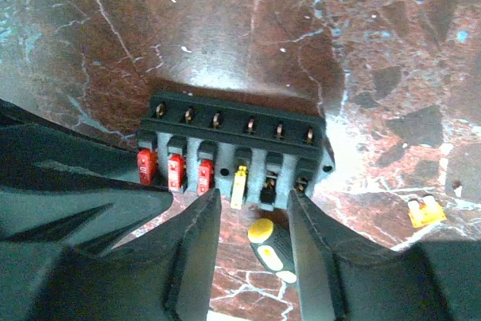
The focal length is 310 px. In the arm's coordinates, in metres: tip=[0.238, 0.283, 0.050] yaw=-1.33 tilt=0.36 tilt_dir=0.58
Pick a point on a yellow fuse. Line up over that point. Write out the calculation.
Yellow fuse: pixel (241, 175)
Spot straight below the gripper: (245, 190)
Gap right in the image ≈ -0.002 m
Gap up in the image ≈ 0.009 m
Image right, in the arm's axes = (cos(yaw), sin(yaw)) = (cos(-1.33), sin(-1.33)) = (0.238, -0.971)
Image up, in the arm's axes = (-sin(yaw), cos(yaw)) = (0.971, 0.238)
Move = gap right * image right + gap up * image up = -0.002 * (0.238, -0.971) + 0.009 * (0.971, 0.238) = (0.008, 0.004) m
Target = tip + move = (0.238, 0.283) + (0.008, 0.004) = (0.246, 0.287) m
Length of the move = sqrt(0.008^2 + 0.004^2) = 0.009 m
Lined up before moving (within 0.02 m)? 0.009 < 0.02, so yes
